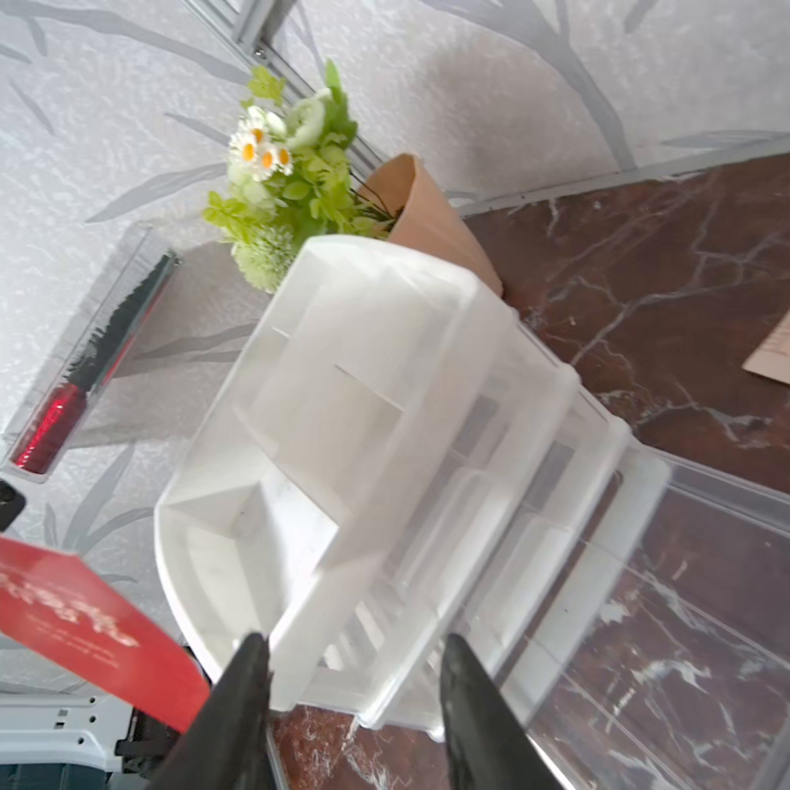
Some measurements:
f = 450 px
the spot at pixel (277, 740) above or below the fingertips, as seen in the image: Below.
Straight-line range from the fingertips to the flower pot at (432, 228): 42.5 centimeters.
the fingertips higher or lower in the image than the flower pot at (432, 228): Lower.
